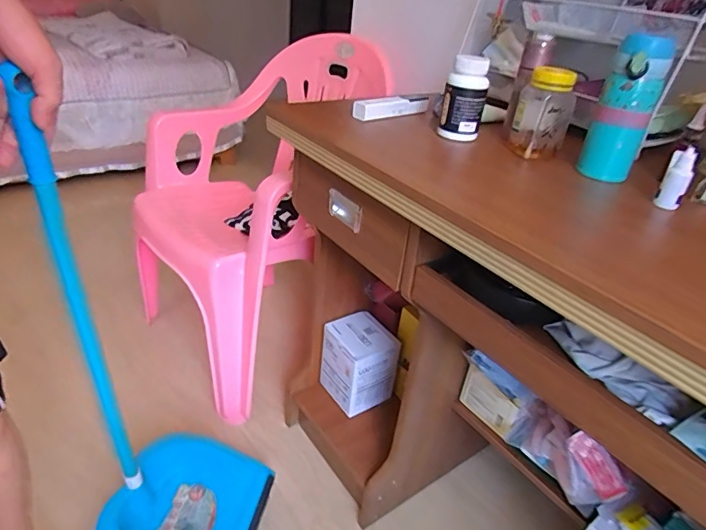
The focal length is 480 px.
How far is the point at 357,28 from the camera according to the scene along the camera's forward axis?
1.242 m

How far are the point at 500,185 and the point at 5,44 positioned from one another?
52.4 centimetres

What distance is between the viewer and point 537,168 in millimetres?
660

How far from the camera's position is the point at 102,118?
6.737 feet

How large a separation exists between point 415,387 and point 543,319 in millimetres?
324

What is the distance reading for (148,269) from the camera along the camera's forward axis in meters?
1.374

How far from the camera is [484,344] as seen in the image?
0.569 m

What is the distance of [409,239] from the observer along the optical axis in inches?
24.43

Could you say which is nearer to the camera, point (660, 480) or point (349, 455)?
point (660, 480)

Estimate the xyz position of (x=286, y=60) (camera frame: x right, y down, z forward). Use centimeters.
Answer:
(-18.2, -55.6, 130.9)

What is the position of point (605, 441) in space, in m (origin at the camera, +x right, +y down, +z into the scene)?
(0.245, 0.171, 0.467)

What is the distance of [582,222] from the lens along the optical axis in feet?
1.687

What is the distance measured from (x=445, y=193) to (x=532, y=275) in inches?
6.03

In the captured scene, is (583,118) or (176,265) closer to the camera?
(583,118)

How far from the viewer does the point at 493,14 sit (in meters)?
0.891

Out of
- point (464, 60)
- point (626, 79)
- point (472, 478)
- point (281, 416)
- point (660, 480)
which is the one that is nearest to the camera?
point (660, 480)

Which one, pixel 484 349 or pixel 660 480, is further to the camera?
pixel 484 349

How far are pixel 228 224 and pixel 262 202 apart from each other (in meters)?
0.275

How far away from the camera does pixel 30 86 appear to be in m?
0.445

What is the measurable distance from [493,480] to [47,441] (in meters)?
0.954

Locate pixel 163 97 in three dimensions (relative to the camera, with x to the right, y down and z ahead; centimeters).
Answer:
(-85.3, -75.4, 216.9)

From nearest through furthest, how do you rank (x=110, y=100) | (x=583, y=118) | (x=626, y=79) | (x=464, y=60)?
(x=626, y=79) < (x=464, y=60) < (x=583, y=118) < (x=110, y=100)

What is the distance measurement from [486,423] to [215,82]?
205.8 cm
